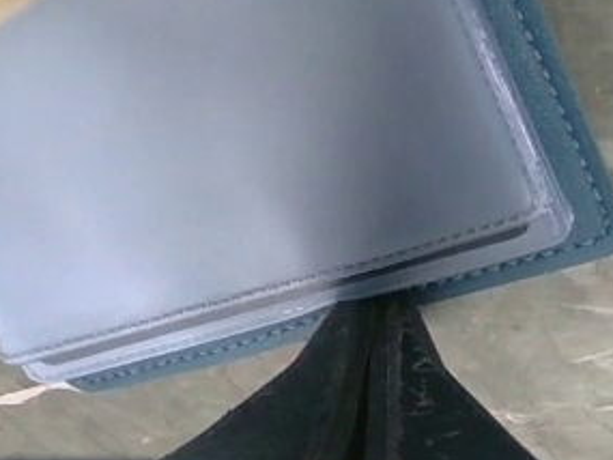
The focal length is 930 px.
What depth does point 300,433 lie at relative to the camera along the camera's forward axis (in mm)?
88

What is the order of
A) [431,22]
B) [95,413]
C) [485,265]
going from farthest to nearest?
[95,413] → [485,265] → [431,22]

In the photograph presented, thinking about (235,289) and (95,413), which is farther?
(95,413)

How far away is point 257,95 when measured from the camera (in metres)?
0.123

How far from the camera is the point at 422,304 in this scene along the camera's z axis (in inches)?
5.58

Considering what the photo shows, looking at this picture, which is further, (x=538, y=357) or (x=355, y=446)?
(x=538, y=357)

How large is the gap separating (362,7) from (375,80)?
1.0 centimetres

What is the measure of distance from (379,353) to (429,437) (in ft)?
0.087

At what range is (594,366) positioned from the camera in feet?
0.503

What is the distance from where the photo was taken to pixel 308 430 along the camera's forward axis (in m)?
0.088

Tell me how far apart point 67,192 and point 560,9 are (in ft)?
0.238

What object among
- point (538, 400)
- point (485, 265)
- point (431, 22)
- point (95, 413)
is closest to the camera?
point (431, 22)

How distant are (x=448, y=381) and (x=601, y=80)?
0.157ft

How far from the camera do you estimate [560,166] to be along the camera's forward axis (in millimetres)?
125

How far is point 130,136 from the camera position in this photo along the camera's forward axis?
0.423ft

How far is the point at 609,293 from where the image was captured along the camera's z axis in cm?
14.3

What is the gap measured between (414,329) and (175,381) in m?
0.068

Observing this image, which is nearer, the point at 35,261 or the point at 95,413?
the point at 35,261

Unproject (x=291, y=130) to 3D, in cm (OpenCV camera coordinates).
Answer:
(-0.2, -1.3, 12.6)

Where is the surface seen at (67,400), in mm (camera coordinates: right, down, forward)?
(-45, 33, 185)

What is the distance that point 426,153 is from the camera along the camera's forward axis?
0.125m

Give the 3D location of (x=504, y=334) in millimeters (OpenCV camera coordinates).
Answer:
(33, 17, 152)

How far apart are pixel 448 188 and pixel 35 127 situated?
5.7 centimetres
